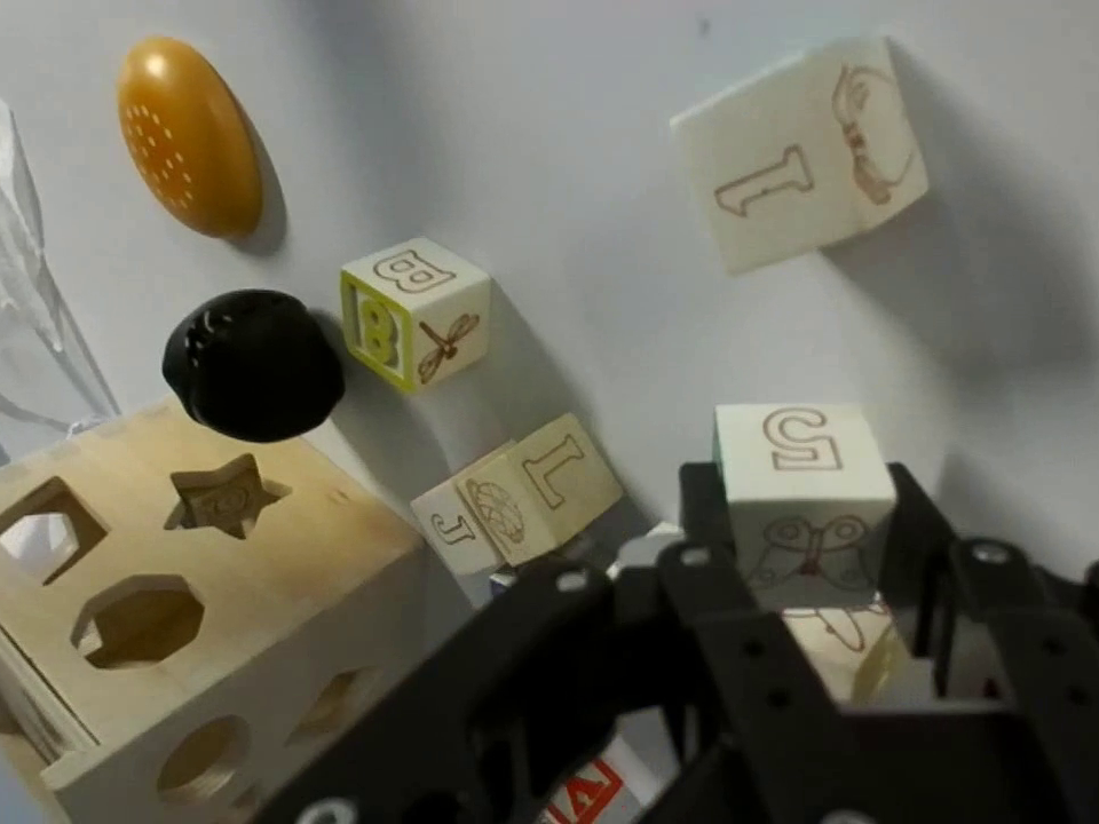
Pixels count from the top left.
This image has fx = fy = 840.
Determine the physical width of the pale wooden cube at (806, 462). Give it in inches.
Around 1.1 in across.
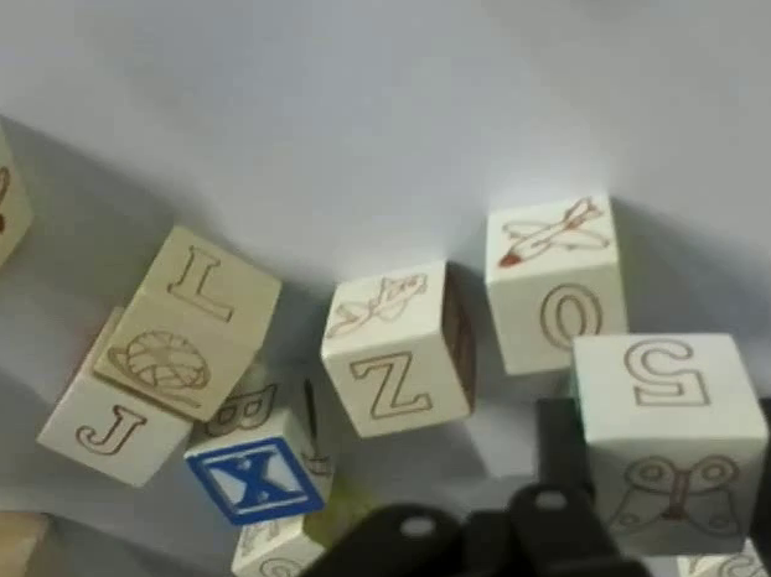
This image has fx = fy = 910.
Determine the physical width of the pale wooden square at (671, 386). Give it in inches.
Around 1.2 in across.
